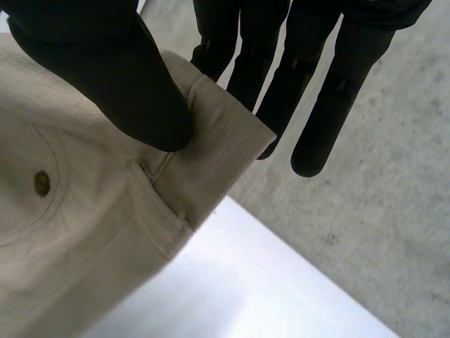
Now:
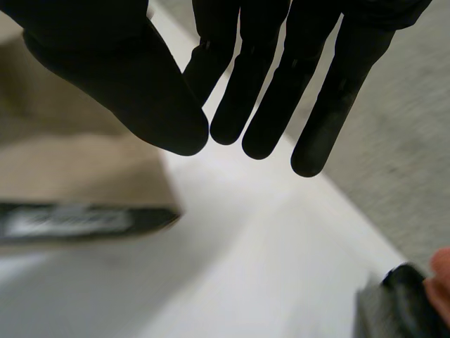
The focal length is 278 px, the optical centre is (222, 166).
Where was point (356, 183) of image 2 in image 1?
[398, 313]
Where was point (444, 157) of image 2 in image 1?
out of view
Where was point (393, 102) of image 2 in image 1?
[414, 227]
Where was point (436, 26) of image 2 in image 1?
[432, 160]
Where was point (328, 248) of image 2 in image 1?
out of view
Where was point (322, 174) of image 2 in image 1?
[359, 305]
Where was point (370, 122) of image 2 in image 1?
[397, 247]
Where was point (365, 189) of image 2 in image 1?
[411, 319]
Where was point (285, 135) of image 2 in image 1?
[312, 266]
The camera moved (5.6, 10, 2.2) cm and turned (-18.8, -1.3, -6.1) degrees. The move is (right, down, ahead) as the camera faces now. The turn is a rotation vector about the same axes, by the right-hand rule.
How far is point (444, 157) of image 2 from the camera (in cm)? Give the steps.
In image 1: out of view, so can't triangulate
Depth ≈ 49.9 cm
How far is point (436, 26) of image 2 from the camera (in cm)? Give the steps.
In image 1: (432, 160)
Lens distortion: small
Corrected for the turn = (432, 160) rotated by (18.8, 1.3, 6.1) degrees = (457, 89)
Disparity in y = 89 − 26 = 63 px
Pixels from centre = 89 − 166 = -77 px
Depth = (focal length × move down − pixels from centre × move ahead) / disparity = (278 × 10 − (-77) × 2.2) / 63 = (2780 − (-169.4)) / 63 = 2949.4 / 63 = 46.8 cm
